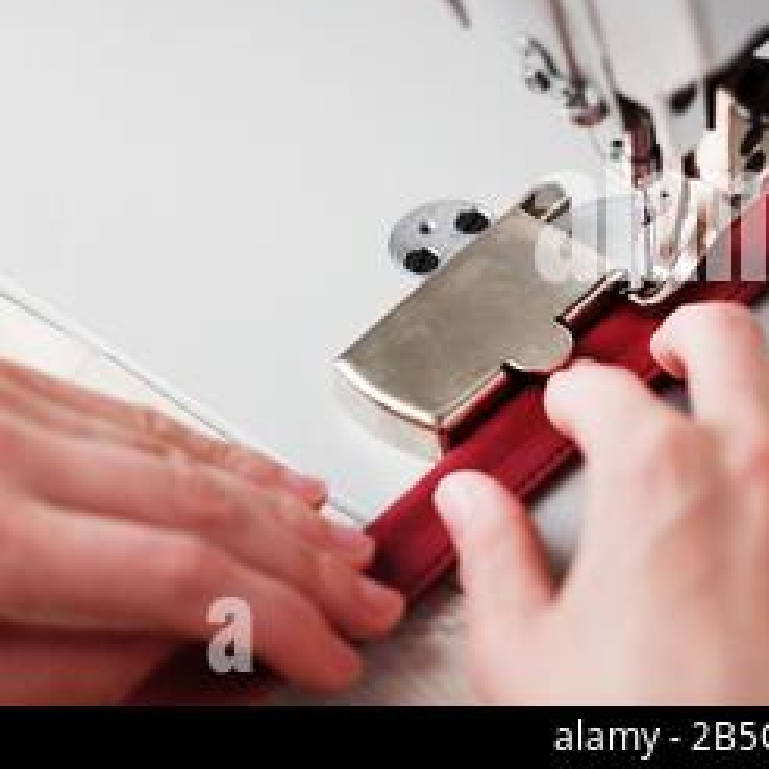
Estimate depth: the silver metal bracket near x=476, y=326. Measure in inches. Reply in plain English.
Depth: 24.5 inches.
